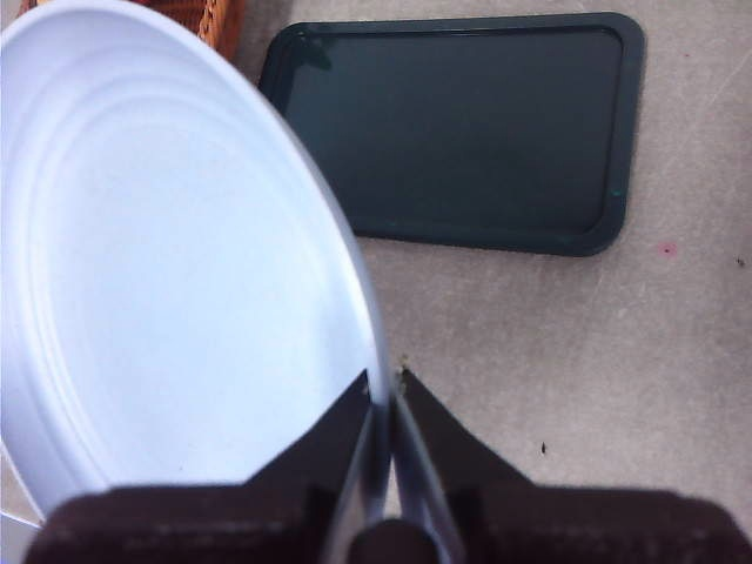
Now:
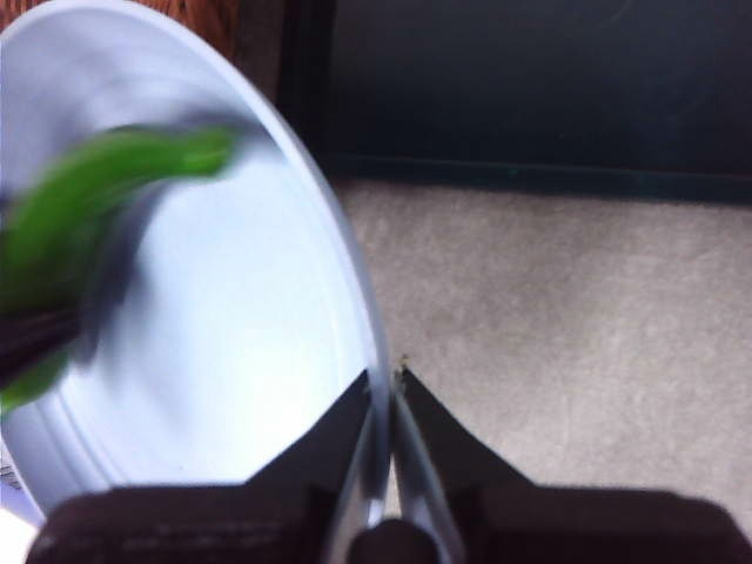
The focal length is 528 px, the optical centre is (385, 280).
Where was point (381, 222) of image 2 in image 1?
hidden
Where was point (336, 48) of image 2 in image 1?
hidden
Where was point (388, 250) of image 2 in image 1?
hidden
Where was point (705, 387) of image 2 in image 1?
[502, 359]
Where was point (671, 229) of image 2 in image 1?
[484, 263]
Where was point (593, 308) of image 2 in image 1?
[439, 311]
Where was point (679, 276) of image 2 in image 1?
[488, 291]
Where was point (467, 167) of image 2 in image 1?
[365, 221]
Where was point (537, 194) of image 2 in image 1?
[408, 240]
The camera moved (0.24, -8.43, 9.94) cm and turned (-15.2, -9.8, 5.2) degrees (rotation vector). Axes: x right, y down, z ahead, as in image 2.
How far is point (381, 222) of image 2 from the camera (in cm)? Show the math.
In image 1: hidden, so can't triangulate
Depth by eye ≈ 25.8 cm
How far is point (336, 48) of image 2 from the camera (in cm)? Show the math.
In image 1: hidden, so can't triangulate
Depth by eye ≈ 26.3 cm
